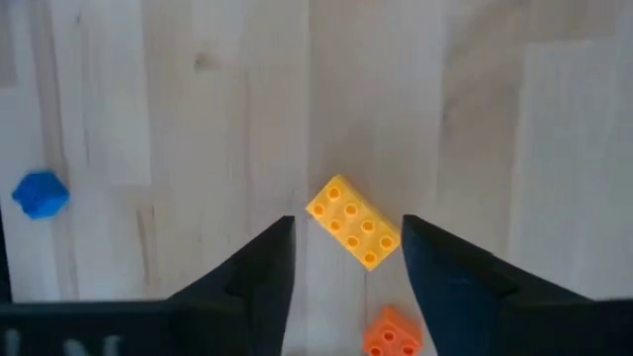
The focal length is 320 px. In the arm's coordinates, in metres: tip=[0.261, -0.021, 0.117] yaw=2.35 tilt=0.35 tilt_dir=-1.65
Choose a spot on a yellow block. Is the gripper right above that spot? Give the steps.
Yellow block: at (353, 222)
Spot straight below the gripper: (371, 185)
Error right in the image ≈ -0.011 m
Error up in the image ≈ -0.024 m
Image right, in the arm's axes = (cos(yaw), sin(yaw)) = (cos(2.35), sin(2.35)) = (-0.703, 0.711)
Image up, in the arm's axes = (-sin(yaw), cos(yaw)) = (-0.711, -0.703)
Move = error right × image right + error up × image up = -0.011 × (-0.703, 0.711) + (-0.024) × (-0.711, -0.703) = (0.025, 0.009) m
Target = tip + move = (0.261, -0.021) + (0.025, 0.009) = (0.286, -0.012) m
Length of the move = √(0.025² + 0.009²) = 0.027 m
Lined up (within 0.02 m)? 0.027 ≥ 0.02, so no
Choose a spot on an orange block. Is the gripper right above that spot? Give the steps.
Orange block: at (391, 334)
Spot straight below the gripper: (371, 185)
Error right in the image ≈ 0.017 m
Error up in the image ≈ -0.109 m
Image right, in the arm's axes = (cos(yaw), sin(yaw)) = (cos(2.35), sin(2.35)) = (-0.703, 0.711)
Image up, in the arm's axes = (-sin(yaw), cos(yaw)) = (-0.711, -0.703)
Move = error right × image right + error up × image up = 0.017 × (-0.703, 0.711) + (-0.109) × (-0.711, -0.703) = (0.066, 0.089) m
Target = tip + move = (0.261, -0.021) + (0.066, 0.089) = (0.327, 0.068) m
Length of the move = √(0.066² + 0.089²) = 0.111 m
Lined up (within 0.02 m)? 0.111 ≥ 0.02, so no
